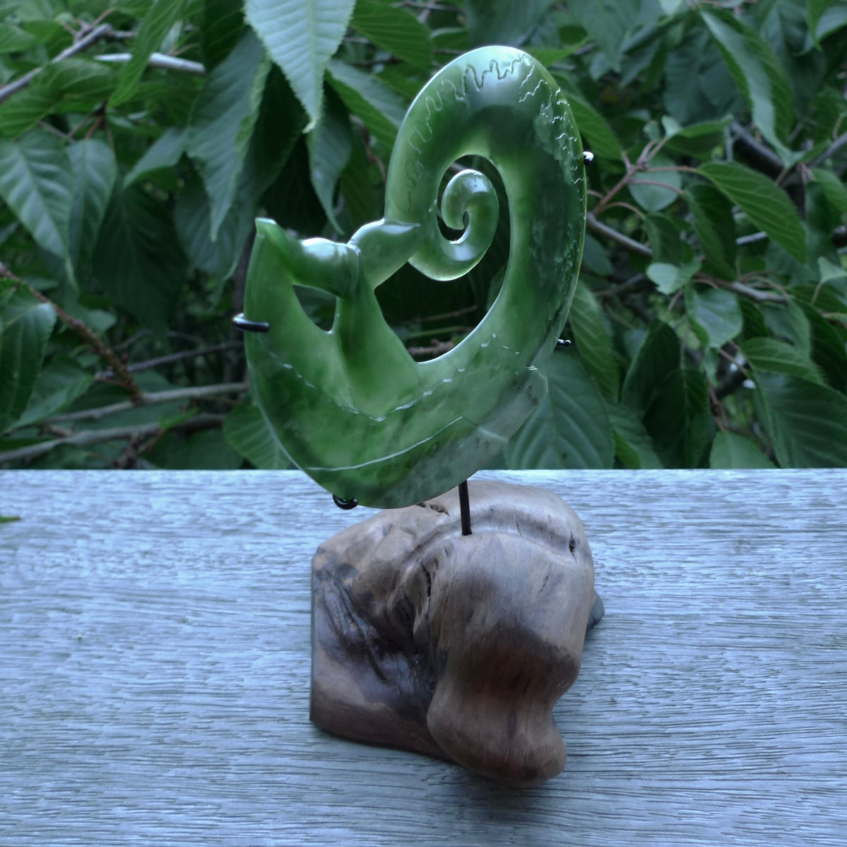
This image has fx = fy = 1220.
Which sits closer to the camera, the thin twig at (151, 401) or the green jade sculpture at (361, 355), in this frame?

the green jade sculpture

Could you figure out which of the green leaf at (226, 123) and the wooden burl base at (454, 628) is farther away?

the green leaf

What's the camera depth reading for point (13, 338)? No need to be exact.

around 491 mm

If I'm looking through this camera, how far away is point (221, 652)? No need to be exact.

around 422 mm

How far away does point (474, 448) sit from the point where this was shot? No need to be exact.

around 375 mm

Could you estimate how far point (265, 152) is from the camera? No need to be exact.

around 496 mm

